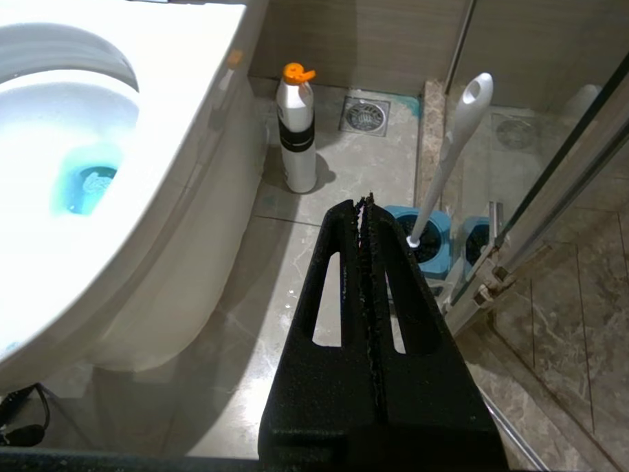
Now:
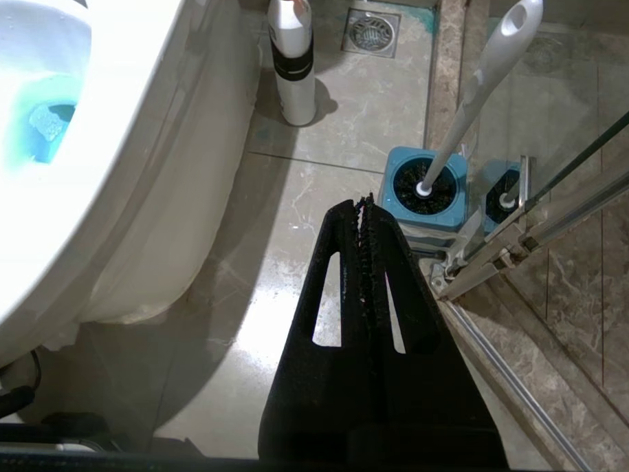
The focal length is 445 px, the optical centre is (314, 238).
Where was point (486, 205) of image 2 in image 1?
[466, 252]
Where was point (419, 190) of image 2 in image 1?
[409, 243]
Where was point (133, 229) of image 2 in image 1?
[156, 268]
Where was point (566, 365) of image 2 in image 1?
[557, 412]
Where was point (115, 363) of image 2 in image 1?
[121, 410]
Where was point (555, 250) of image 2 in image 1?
[537, 303]
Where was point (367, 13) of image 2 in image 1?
[361, 100]
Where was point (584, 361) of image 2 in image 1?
[574, 408]
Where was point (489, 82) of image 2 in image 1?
[458, 140]
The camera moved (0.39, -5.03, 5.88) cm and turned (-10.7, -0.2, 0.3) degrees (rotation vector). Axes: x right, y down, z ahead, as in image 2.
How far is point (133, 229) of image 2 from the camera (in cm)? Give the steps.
Same point in image 1: (156, 268)
Lens distortion: small
Corrected for the turn = (156, 268) rotated by (10.7, 0.2, -0.3) degrees = (157, 185)
Parallax in y = 185 - 229 = -44 px
Pixels from centre = 185 - 238 = -53 px
Depth = (focal length * move down - pixels from centre * move ahead) / parallax = (445 * (-5.03) - (-53) * 5.88) / (-44) = (-2238.35 - (-311.64)) / (-44) = -1926.71 / (-44) = 43.8 cm
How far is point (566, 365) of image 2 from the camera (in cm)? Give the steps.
Same point in image 1: (557, 412)
Lens distortion: small
Corrected for the turn = (557, 412) rotated by (10.7, 0.2, -0.3) degrees = (547, 321)
Parallax in y = 321 - 365 = -44 px
Pixels from centre = 321 - 238 = 83 px
Depth = (focal length * move down - pixels from centre * move ahead) / parallax = (445 * (-5.03) - 83 * 5.88) / (-44) = (-2238.35 - 488.04) / (-44) = -2726.39 / (-44) = 62.0 cm
